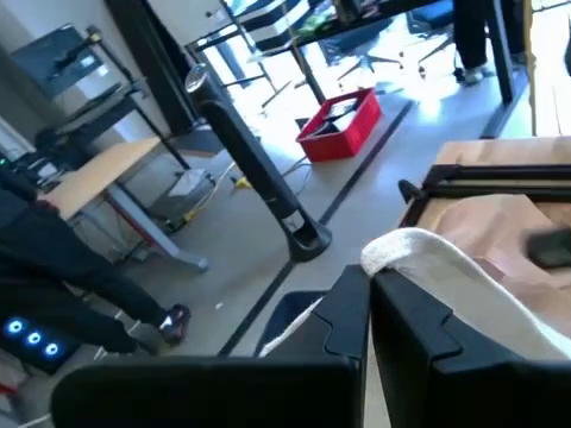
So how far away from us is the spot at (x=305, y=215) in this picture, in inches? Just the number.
82.7
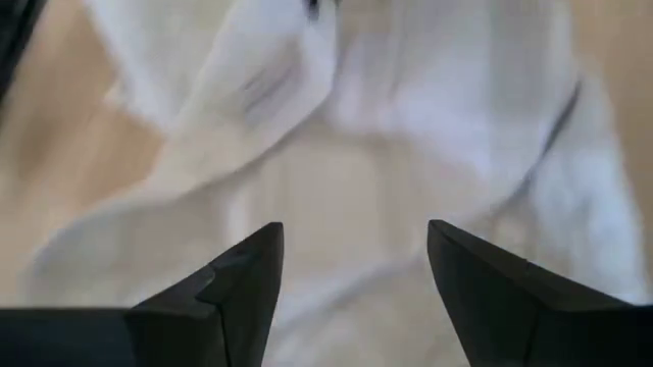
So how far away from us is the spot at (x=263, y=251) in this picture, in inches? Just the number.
3.2
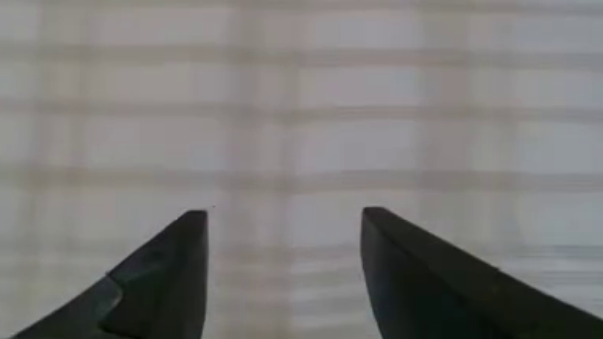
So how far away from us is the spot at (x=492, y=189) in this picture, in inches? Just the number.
6.9
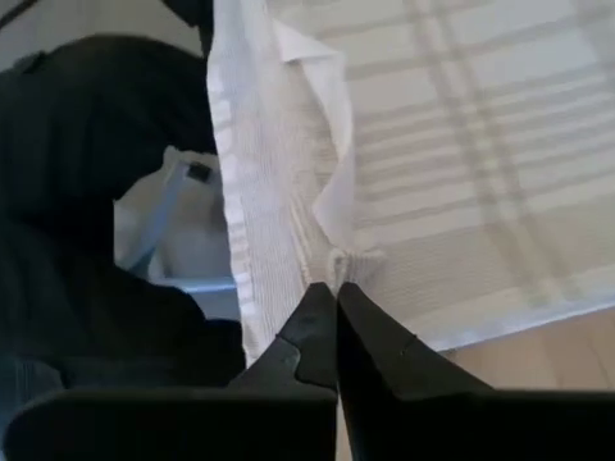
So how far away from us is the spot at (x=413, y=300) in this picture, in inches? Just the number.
6.7
